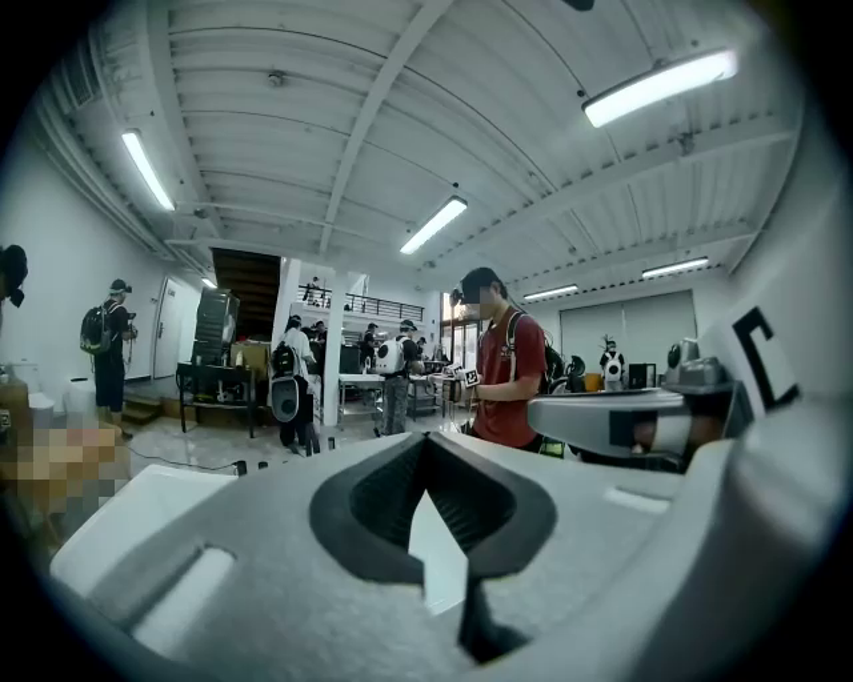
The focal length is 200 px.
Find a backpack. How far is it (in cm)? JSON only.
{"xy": [389, 356], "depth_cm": 247.9}
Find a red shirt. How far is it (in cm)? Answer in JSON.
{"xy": [501, 422], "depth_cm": 79.3}
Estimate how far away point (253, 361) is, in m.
2.423
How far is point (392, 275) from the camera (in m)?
3.725
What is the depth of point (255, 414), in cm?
228.5
